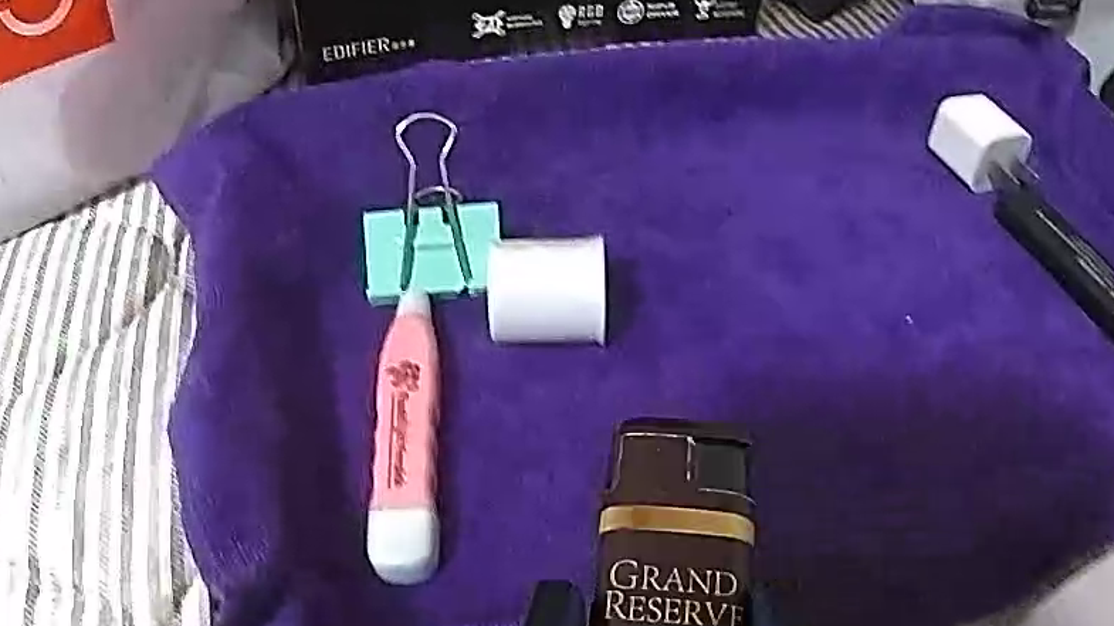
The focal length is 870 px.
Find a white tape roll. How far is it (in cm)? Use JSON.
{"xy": [548, 290], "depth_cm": 23.0}
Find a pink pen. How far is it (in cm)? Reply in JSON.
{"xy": [403, 457], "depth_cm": 20.5}
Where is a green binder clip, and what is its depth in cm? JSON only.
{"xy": [432, 244], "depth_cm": 25.1}
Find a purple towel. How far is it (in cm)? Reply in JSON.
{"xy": [793, 251], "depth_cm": 28.4}
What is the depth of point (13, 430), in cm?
21.5
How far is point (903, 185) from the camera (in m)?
0.315
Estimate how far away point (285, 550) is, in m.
0.170
